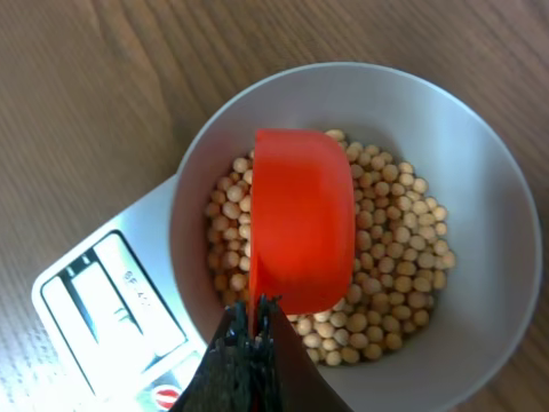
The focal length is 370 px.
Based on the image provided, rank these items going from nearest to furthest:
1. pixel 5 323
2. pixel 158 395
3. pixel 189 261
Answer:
pixel 189 261 → pixel 158 395 → pixel 5 323

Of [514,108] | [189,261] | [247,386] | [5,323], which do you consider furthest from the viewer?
[514,108]

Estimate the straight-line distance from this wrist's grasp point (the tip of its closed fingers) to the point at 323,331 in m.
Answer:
0.063

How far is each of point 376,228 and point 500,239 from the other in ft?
0.142

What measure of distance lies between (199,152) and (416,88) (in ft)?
0.264

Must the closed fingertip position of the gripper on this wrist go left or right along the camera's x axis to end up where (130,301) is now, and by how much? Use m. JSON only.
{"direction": "left", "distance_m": 0.063}

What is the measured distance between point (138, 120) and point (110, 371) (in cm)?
14.2

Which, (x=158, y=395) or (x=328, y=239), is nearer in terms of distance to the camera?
(x=328, y=239)

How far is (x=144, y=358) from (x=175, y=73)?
0.166m

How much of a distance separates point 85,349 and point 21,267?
0.068 metres

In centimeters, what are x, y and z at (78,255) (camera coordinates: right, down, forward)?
(-10.2, 2.6, 18.5)

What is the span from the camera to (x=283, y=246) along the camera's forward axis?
4.01 inches

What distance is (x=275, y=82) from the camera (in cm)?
13.5

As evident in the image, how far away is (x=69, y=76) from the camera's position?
0.228 meters

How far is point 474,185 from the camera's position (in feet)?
0.461

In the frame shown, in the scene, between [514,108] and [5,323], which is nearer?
[5,323]

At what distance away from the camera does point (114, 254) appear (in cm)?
18.3

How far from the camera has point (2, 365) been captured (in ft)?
0.624

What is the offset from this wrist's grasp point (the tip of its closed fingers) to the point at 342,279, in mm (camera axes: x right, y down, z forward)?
(28, -13, 14)

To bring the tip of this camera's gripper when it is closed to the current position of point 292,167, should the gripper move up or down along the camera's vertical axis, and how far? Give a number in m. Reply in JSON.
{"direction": "up", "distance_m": 0.045}

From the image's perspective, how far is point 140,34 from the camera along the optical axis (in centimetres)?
23.5

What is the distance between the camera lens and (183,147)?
0.715 feet

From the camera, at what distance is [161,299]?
0.178m

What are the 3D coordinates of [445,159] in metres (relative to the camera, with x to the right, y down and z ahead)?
(0.065, -0.018, 0.147)

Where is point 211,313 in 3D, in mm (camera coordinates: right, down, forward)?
(-23, 39, 134)

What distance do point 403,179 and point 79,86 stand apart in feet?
0.660

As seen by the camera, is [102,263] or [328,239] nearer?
[328,239]
